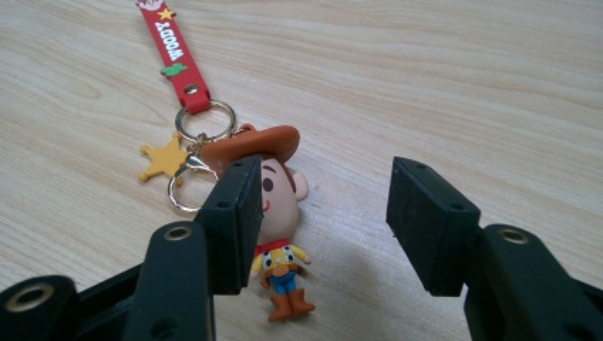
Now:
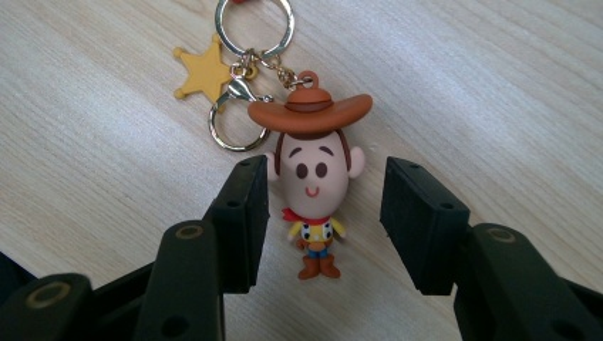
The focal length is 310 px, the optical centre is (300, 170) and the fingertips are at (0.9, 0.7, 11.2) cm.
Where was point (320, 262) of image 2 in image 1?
[290, 297]
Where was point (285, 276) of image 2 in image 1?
[253, 331]
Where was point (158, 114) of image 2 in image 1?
[121, 198]
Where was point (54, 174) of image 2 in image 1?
out of view
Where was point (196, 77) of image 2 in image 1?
[158, 162]
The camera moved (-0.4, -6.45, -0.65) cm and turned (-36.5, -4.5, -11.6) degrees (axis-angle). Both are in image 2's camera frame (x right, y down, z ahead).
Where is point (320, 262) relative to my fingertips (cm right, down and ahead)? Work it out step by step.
Match in image 1: (290, 297)
Lens distortion: small
With the camera's turn undone = (290, 297) rotated by (36.5, 4.5, 11.6) degrees = (311, 91)
Shift in y = 91 - 262 = -171 px
Pixels from centre = 91 - 170 = -79 px
Depth = (focal length * move down - pixels from centre * move ahead) / shift = (310 * (-6.45) - (-79) * (-0.65)) / (-171) = (-1999.5 - 51.35) / (-171) = -2050.85 / (-171) = 12.0 cm
Right of the camera = (x - centre x) * depth / focal length = (320 - 300) * 12.0 / 310 = 0.8 cm
Down from the camera = (y - centre y) * depth / focal length = (262 - 170) * 12.0 / 310 = 3.6 cm
Offset = (right, down, depth) - fingertips = (0.8, 3.6, 12.0) - (0.9, 0.7, 11.2) = (-0.1, 2.9, 0.8) cm
Between the fingers? no
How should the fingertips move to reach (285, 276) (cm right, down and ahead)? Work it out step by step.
Match in image 1: (253, 331)
Lens distortion: small
With the camera's turn undone = (253, 331) rotated by (36.5, 4.5, 11.6) degrees = (273, 112)
Shift in y = 112 - 276 = -164 px
Pixels from centre = 112 - 170 = -58 px
Depth = (focal length * move down - pixels from centre * move ahead) / shift = (310 * (-6.45) - (-58) * (-0.65)) / (-164) = (-1999.5 - 37.7) / (-164) = -2037.2 / (-164) = 12.4 cm
Right of the camera = (x - centre x) * depth / focal length = (285 - 300) * 12.4 / 310 = -0.6 cm
Down from the camera = (y - centre y) * depth / focal length = (276 - 170) * 12.4 / 310 = 4.2 cm
Offset = (right, down, depth) - fingertips = (-0.6, 4.2, 12.4) - (0.9, 0.7, 11.2) = (-1.5, 3.5, 1.2) cm
Between the fingers? no
